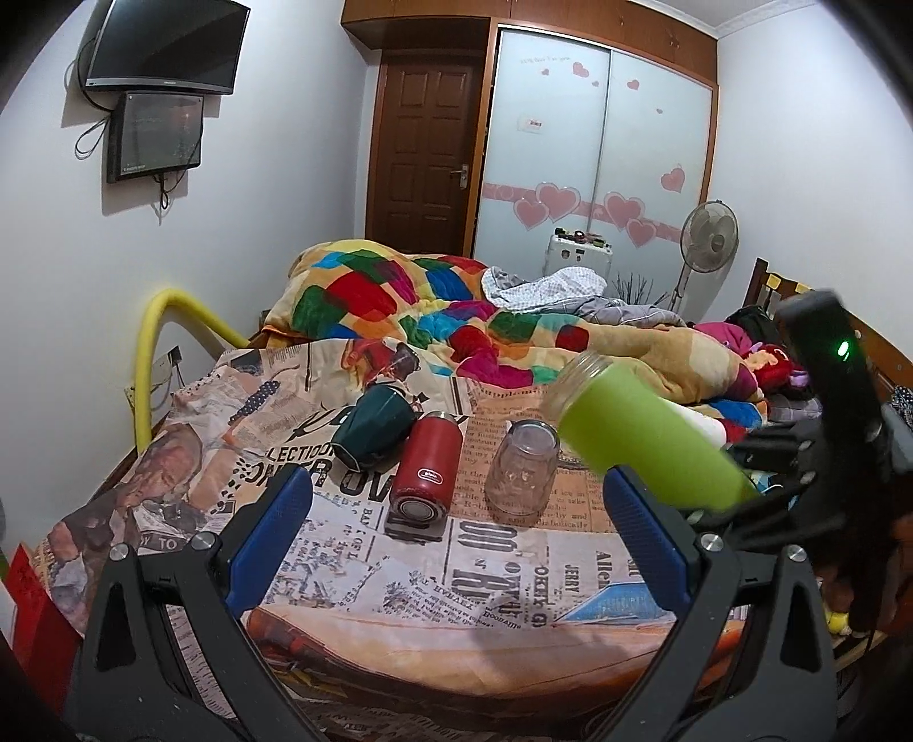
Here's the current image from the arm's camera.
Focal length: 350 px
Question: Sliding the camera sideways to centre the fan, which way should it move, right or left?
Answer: right

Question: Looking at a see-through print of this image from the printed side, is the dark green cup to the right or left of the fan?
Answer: left

